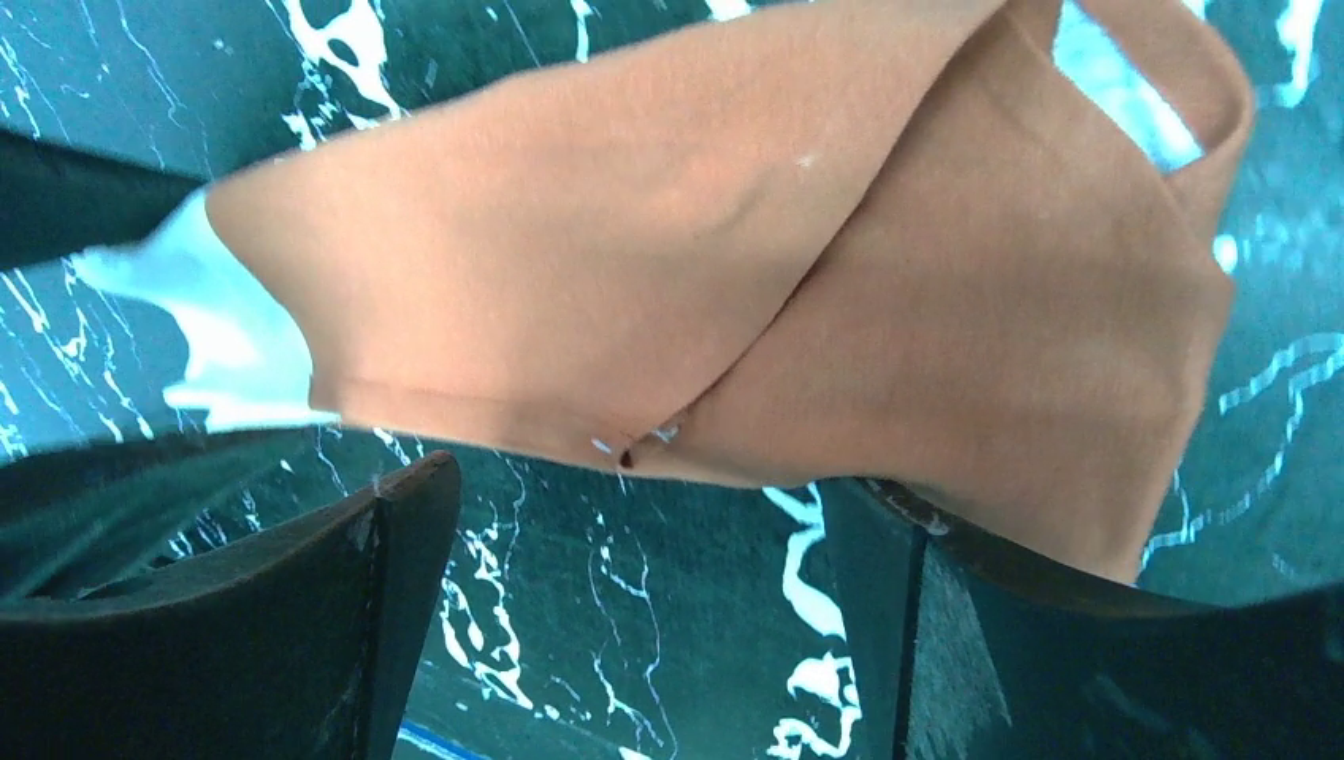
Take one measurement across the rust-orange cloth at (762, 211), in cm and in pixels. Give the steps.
True size ≈ 16.9 cm
Edge pixels: (366, 131), (1226, 306)
Apparent size = √((1226 - 366)² + (306 - 131)²) = 878 px
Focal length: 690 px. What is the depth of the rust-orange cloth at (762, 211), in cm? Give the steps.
Depth = focal length · true size / apparent size = 690 · 16.9 / 878 = 13.3 cm
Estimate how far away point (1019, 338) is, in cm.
11.7
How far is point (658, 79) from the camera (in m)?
0.123
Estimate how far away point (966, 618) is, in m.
0.078
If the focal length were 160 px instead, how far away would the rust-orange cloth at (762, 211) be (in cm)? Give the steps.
Depth = focal length · true size / apparent size = 160 · 16.9 / 878 = 3.1 cm
